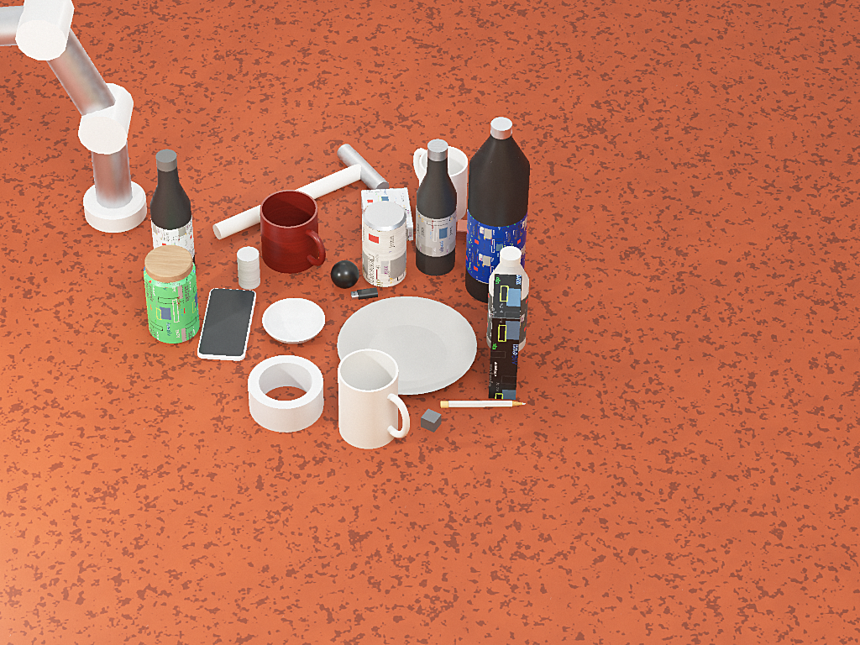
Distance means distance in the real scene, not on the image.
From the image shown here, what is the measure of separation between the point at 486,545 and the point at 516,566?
0.053m

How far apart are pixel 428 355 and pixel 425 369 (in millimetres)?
28

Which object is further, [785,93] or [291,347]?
[785,93]

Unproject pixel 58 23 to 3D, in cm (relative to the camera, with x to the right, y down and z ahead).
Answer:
(-53.0, -42.7, 335.2)

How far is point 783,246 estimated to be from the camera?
3612 millimetres

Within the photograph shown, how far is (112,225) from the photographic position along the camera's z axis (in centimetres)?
359.6

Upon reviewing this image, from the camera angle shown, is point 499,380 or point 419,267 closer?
point 499,380

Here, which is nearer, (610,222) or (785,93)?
(610,222)

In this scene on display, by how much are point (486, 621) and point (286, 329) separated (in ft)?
2.002

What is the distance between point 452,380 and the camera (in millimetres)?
3368

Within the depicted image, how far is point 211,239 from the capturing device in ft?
11.825

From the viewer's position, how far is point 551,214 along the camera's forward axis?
365.7cm

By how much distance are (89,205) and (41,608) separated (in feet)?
2.498

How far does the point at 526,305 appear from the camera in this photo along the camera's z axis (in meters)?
3.387

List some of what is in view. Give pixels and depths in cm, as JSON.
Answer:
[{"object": "phone", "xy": [227, 324], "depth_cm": 345.9}, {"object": "bottle", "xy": [436, 214], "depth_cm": 346.6}]

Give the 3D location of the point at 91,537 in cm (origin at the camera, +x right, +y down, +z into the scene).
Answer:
(-45.6, 29.1, 317.2)

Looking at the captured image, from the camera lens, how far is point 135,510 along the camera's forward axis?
3208 millimetres

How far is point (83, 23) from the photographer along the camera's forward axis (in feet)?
13.099
